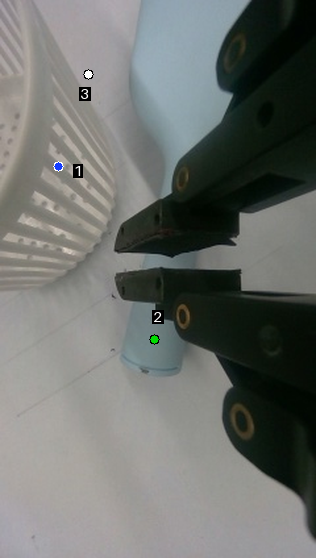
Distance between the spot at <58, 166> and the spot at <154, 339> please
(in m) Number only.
0.080
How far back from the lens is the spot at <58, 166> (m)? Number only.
0.090
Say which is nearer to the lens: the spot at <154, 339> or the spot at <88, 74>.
spot at <154, 339>
